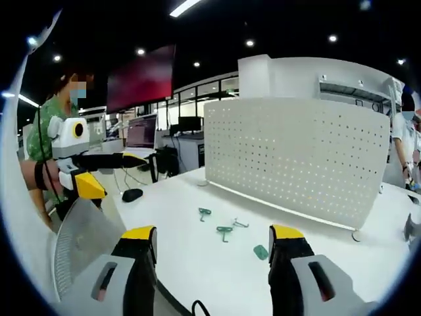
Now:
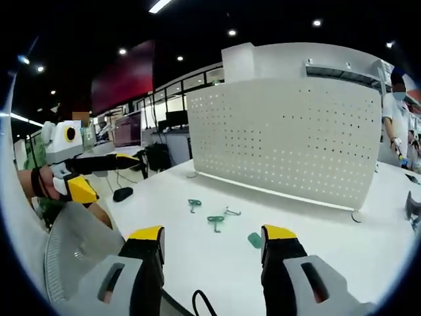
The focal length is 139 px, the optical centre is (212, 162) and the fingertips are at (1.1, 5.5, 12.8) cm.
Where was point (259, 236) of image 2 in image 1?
[265, 247]
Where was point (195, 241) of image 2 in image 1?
[203, 249]
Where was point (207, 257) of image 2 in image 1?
[214, 266]
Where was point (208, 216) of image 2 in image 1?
[217, 226]
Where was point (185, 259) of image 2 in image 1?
[192, 266]
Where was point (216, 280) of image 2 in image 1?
[221, 288]
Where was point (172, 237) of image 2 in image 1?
[181, 244]
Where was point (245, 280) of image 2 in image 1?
[249, 289]
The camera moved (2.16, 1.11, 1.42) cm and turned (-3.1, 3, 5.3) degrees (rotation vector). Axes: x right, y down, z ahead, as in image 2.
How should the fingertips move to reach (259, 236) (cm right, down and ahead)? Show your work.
Same point in image 1: (265, 247)
Lens distortion: too large to triangulate
Depth: about 27.7 cm
Right of the camera: about 10.9 cm
Down from the camera: about 16.9 cm
From the fingertips = (right, down, depth) - fingertips = (10.9, 16.9, 27.7) - (1.1, 5.5, 12.8) = (9.8, 11.4, 14.9) cm
Would the fingertips close on that exact spot? no
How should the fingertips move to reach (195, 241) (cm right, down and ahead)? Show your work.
Same point in image 1: (203, 249)
Lens distortion: too large to triangulate
Depth: about 28.8 cm
Right of the camera: about -4.1 cm
Down from the camera: about 18.6 cm
From the fingertips = (right, down, depth) - fingertips = (-4.1, 18.6, 28.8) - (1.1, 5.5, 12.8) = (-5.2, 13.1, 16.0) cm
Would the fingertips close on that exact spot? no
